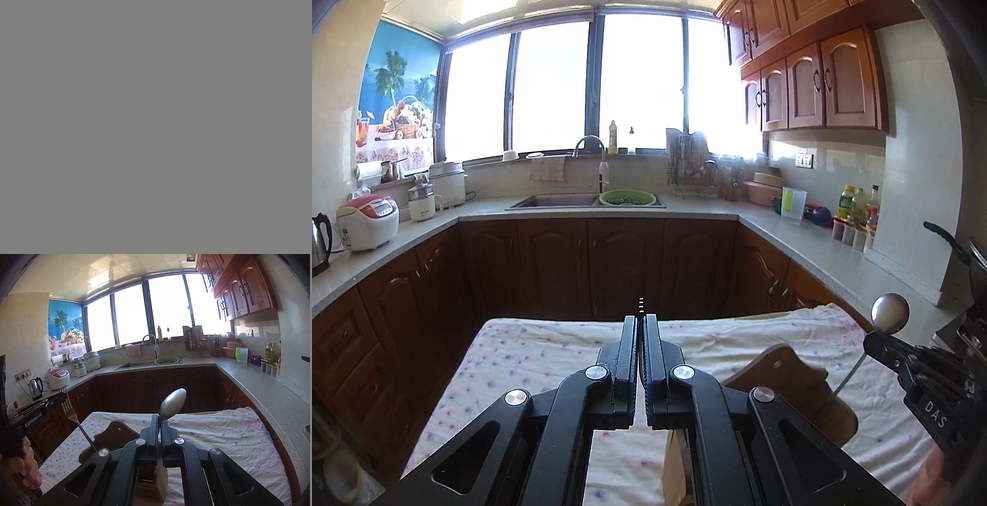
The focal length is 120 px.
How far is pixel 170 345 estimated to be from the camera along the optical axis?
1.581 metres

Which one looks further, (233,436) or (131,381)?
(131,381)

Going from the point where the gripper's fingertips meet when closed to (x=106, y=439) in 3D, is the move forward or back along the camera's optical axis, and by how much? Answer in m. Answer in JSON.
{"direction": "forward", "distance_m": 0.060}

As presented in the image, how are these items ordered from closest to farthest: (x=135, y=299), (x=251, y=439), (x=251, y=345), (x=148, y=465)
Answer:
(x=148, y=465), (x=251, y=439), (x=251, y=345), (x=135, y=299)

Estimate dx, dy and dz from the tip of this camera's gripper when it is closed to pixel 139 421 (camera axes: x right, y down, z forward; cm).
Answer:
(-7.1, 10.0, 32.5)

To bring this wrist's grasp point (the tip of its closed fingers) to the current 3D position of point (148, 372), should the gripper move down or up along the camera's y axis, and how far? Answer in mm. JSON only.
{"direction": "up", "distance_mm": 189}

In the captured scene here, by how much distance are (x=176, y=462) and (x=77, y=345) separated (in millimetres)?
2361

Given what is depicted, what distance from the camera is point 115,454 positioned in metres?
0.066

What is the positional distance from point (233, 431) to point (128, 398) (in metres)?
1.234

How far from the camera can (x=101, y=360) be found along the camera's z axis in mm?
1906

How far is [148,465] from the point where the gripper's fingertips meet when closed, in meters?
0.065

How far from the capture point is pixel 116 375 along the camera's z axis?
131.5cm

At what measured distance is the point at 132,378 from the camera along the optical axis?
4.225ft

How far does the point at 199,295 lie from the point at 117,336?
1531 mm

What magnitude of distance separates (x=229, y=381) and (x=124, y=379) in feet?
3.496

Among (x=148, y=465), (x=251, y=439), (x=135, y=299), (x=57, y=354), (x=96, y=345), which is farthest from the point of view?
(x=96, y=345)

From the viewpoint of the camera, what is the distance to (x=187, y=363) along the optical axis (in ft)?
3.744

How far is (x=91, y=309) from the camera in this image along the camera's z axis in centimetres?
174.3

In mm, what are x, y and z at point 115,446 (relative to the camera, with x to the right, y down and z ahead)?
(-76, 107, 186)

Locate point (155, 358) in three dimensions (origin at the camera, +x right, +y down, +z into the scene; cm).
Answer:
(-3.1, -41.3, 167.4)

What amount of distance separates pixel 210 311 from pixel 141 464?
1.989 metres

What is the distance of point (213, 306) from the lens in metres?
1.345

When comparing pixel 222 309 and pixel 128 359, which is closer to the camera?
pixel 222 309

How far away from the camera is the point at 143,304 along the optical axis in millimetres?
1604

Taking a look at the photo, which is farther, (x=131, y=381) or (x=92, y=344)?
(x=92, y=344)

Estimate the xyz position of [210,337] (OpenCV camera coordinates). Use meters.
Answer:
(0.661, -0.616, 1.306)

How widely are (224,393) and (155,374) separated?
2.275 feet
